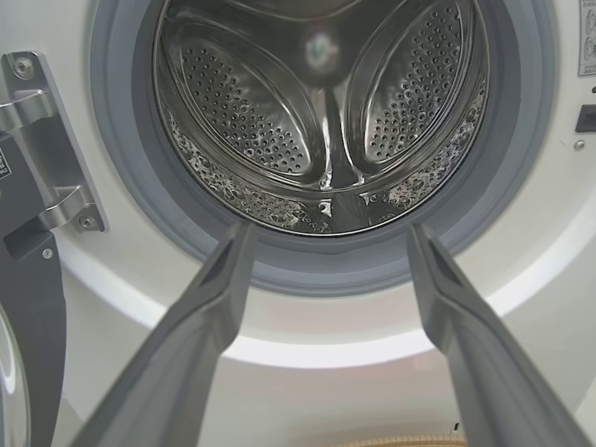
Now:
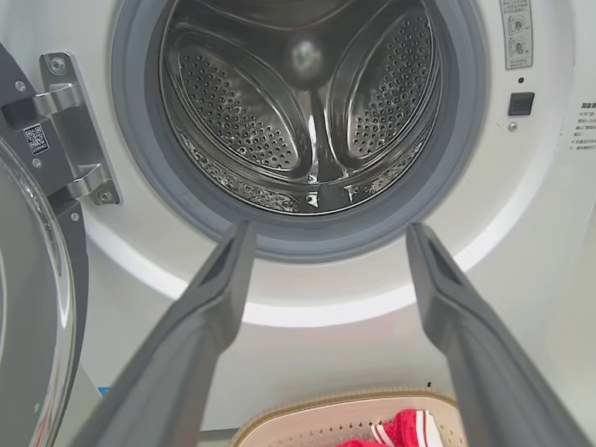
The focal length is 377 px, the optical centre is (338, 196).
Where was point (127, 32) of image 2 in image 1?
[107, 25]
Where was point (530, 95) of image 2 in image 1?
out of view
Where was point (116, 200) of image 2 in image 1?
[100, 227]
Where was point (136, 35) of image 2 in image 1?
[119, 29]
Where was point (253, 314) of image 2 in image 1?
[256, 352]
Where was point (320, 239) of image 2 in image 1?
[340, 269]
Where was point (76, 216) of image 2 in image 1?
[48, 252]
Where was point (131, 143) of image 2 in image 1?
[117, 160]
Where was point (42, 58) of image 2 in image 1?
[4, 58]
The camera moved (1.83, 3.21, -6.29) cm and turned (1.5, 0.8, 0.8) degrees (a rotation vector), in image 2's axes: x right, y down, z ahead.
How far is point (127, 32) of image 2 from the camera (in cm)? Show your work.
Match in image 1: (107, 25)
Lens distortion: small
Corrected for the turn = (107, 25) rotated by (-1.5, -0.8, -0.8) degrees = (100, 39)
Disparity in x = 100 − 127 = -27 px
Pixels from centre = 100 − 338 = -238 px
Depth = (focal length × move right − pixels from centre × move ahead) ÷ disparity = (377 × 1.83 − (-238) × (-6.29)) ÷ (-27) = (689.91 − 1497.02) ÷ (-27) = -807.11 ÷ (-27) = 29.9 cm
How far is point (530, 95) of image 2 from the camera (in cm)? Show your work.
Match in image 1: out of view, so can't triangulate
Depth by eye ≈ 34.7 cm
